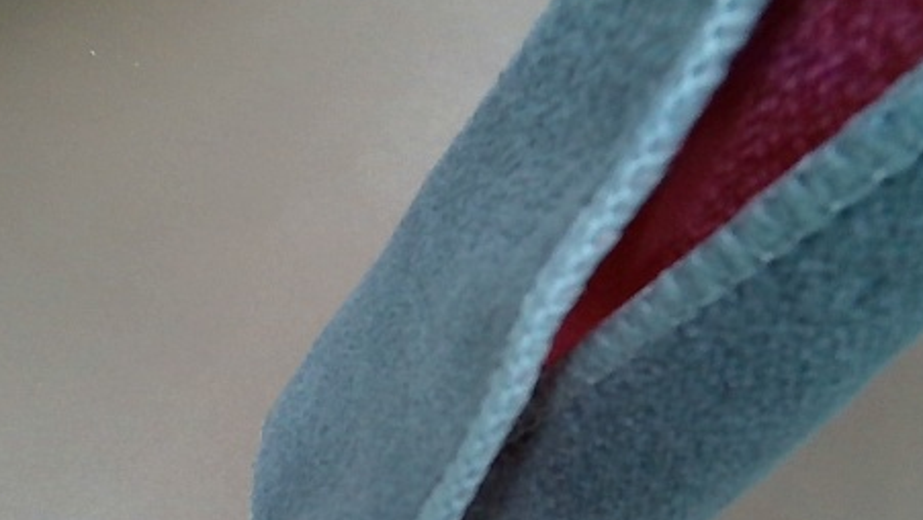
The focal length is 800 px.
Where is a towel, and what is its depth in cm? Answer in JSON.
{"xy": [786, 111], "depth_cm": 8.2}
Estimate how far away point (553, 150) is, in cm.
10.2
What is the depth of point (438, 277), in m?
0.126
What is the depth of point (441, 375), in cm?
11.7
